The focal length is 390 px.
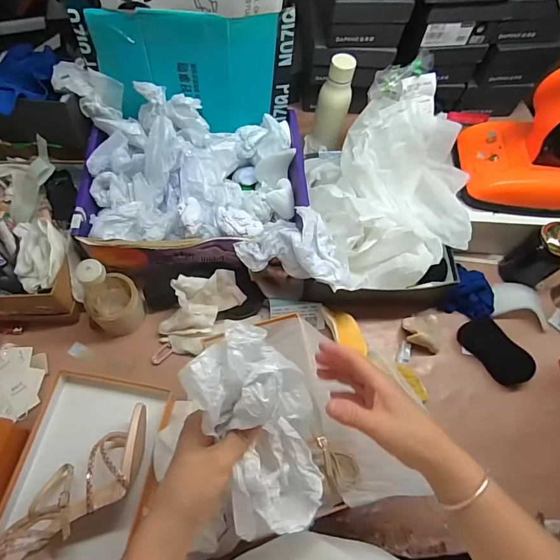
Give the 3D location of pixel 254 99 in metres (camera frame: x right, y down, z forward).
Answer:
(-0.050, -0.342, 0.732)

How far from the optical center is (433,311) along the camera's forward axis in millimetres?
776

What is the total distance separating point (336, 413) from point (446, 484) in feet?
0.377

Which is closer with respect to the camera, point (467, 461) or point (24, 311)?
point (467, 461)

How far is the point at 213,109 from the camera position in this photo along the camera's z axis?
0.731 m

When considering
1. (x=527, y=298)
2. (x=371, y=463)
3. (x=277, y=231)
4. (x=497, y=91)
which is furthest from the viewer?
(x=497, y=91)

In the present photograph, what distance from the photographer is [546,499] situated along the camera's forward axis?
0.645 meters

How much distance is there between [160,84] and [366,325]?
58.4cm

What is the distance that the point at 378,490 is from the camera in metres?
0.541

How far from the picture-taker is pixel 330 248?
0.648 m

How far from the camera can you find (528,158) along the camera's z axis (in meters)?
0.706

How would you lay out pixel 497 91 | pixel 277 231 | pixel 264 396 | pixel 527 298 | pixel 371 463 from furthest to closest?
pixel 497 91 → pixel 527 298 → pixel 277 231 → pixel 371 463 → pixel 264 396

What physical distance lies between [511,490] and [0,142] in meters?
1.101

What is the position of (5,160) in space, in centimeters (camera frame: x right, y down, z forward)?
(-54.2, -23.6, 73.7)

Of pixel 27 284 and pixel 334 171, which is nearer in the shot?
pixel 27 284

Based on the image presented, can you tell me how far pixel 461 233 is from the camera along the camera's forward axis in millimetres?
706

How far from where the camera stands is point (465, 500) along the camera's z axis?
0.362m

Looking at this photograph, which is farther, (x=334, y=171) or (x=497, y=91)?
(x=497, y=91)

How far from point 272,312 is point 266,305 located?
0.078 ft

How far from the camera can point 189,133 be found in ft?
2.314

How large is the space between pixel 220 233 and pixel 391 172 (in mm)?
344

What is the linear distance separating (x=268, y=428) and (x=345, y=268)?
1.078 ft

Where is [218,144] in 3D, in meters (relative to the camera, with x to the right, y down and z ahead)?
(-0.114, -0.248, 0.706)
